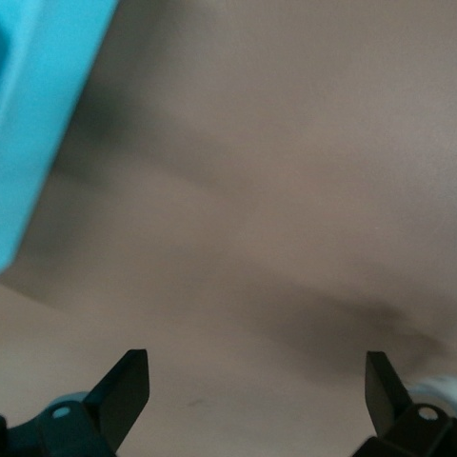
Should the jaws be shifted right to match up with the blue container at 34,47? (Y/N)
N.
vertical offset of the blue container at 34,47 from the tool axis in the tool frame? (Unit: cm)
You'd move 16.3 cm up.
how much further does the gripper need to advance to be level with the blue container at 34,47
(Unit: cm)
Looks like 5.7 cm.
